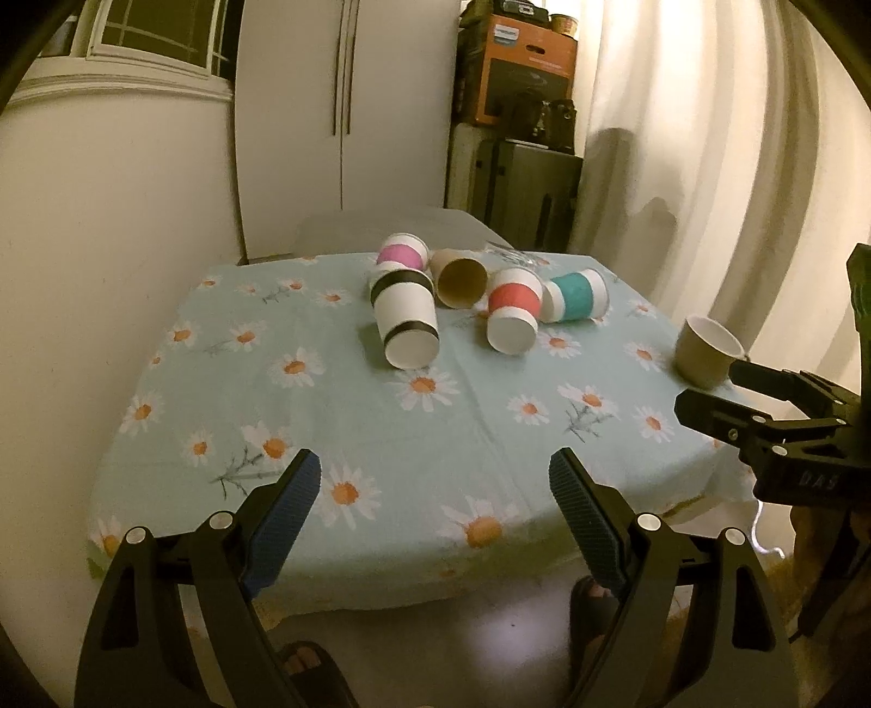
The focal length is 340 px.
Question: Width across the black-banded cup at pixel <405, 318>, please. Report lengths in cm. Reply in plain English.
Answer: The width across the black-banded cup at pixel <405, 318> works out to 5.9 cm.

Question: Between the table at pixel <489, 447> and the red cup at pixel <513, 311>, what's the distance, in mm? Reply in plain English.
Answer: The estimated distance from the red cup at pixel <513, 311> to the table at pixel <489, 447> is 147 mm.

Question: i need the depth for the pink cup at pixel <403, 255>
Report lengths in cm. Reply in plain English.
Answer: The estimated depth of the pink cup at pixel <403, 255> from the camera is 42.2 cm.

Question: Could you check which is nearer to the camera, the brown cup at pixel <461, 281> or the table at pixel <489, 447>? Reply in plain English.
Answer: Between the brown cup at pixel <461, 281> and the table at pixel <489, 447>, the one more in the foreground is the table.

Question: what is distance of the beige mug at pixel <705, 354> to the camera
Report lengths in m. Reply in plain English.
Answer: The distance from the camera to the beige mug at pixel <705, 354> is 0.319 m.

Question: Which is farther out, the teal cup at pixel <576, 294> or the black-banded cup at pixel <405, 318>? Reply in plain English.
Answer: Of the teal cup at pixel <576, 294> and the black-banded cup at pixel <405, 318>, the more distant from the viewpoint is the teal cup.

